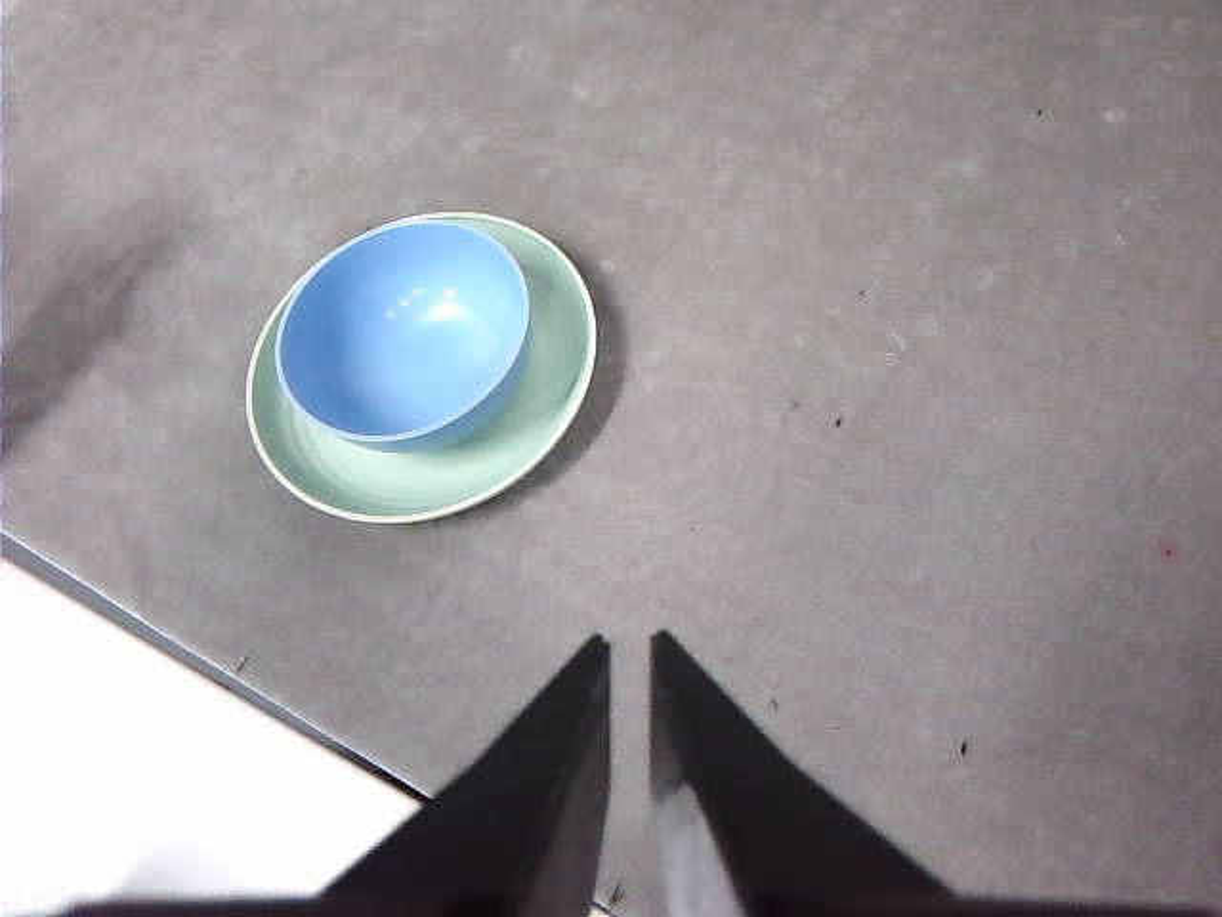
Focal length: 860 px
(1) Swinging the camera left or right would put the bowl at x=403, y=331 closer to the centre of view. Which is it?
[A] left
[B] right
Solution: A
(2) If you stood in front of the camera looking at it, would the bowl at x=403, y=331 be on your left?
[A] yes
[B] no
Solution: B
